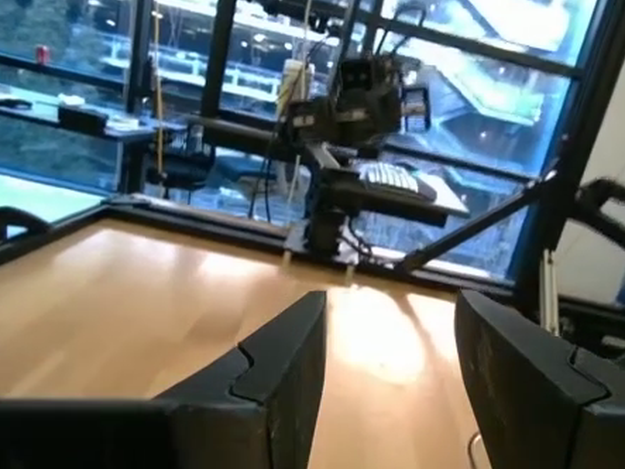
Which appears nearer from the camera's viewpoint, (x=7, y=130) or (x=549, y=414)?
(x=549, y=414)

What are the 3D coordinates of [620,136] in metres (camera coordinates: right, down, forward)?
(2.141, -0.683, 2.975)

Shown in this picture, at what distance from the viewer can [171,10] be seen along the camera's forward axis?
3.317 metres

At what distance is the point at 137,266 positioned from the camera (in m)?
0.633

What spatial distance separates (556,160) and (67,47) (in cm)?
385.6

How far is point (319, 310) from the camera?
0.093m

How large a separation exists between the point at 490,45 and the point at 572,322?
297.4cm

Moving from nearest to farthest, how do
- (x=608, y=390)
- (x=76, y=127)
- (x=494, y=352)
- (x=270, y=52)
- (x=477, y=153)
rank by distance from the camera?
(x=608, y=390), (x=494, y=352), (x=76, y=127), (x=270, y=52), (x=477, y=153)

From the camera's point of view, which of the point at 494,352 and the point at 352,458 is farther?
the point at 352,458

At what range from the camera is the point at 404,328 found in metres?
0.613

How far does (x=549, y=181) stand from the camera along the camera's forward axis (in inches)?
28.15

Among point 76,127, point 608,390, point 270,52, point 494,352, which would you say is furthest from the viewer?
point 270,52

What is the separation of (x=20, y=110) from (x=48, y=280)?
175.0 centimetres

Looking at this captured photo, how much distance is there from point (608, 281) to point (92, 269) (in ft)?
11.336

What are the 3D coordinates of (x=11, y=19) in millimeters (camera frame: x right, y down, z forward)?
(-2192, -1581, 3525)

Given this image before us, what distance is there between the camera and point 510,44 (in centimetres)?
317.1

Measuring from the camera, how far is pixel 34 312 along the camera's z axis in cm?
48.4

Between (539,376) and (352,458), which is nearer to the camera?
(539,376)

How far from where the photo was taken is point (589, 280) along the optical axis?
3.094m

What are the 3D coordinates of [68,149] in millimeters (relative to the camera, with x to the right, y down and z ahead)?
(-1852, -653, 3645)

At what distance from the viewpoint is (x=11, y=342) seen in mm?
432

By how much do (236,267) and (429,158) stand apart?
3.006 m

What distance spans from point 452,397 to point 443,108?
124.97 inches
